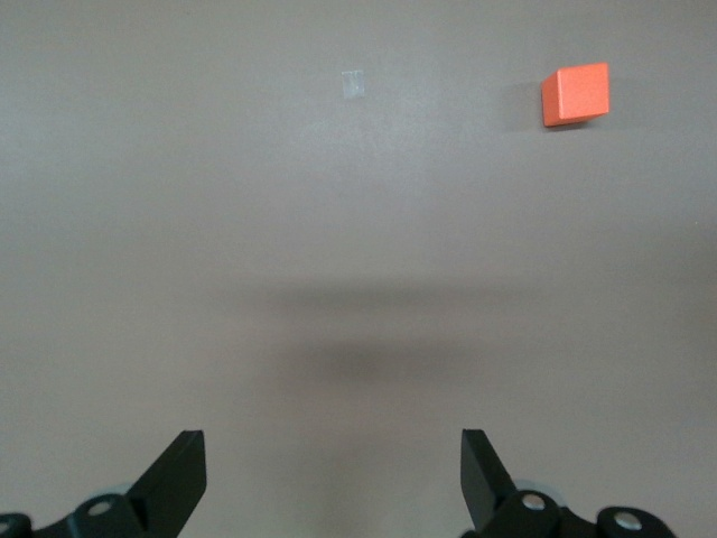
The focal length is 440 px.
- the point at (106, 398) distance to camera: 58.2 cm
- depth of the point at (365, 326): 54.2 cm
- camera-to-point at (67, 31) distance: 50.0 cm
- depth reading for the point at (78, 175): 52.9 cm
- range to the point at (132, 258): 54.4 cm
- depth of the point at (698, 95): 47.3 cm
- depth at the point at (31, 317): 56.7 cm
